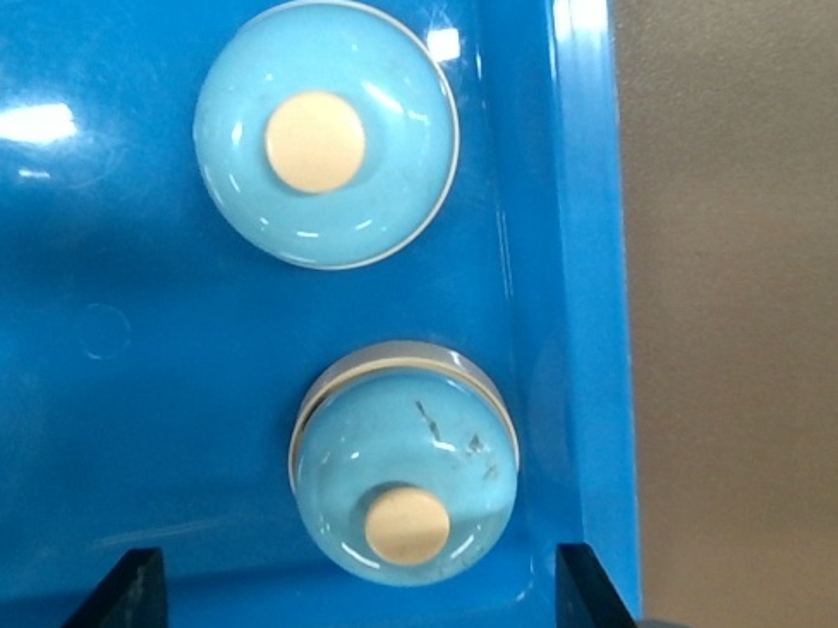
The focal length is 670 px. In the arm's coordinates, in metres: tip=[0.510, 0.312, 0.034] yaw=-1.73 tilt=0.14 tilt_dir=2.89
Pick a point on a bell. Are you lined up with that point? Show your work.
Bell: pixel (404, 486)
Where the gripper would land: (360, 558)
Offset right in the picture ≈ 0.012 m
Offset up in the picture ≈ 0.022 m
Picture right, in the arm's axes = (cos(yaw), sin(yaw)) = (cos(-1.73), sin(-1.73)) = (-0.159, -0.987)
Picture up, in the arm's axes = (-sin(yaw), cos(yaw)) = (0.987, -0.159)
Move = offset right * picture right + offset up * picture up = 0.012 * (-0.159, -0.987) + 0.022 * (0.987, -0.159) = (0.020, -0.015) m
Target = tip + move = (0.510, 0.312) + (0.020, -0.015) = (0.530, 0.297) m
Length of the move = sqrt(0.020^2 + (-0.015)^2) = 0.025 m
Lined up (within 0.02 m)? 0.025 >= 0.02, so no
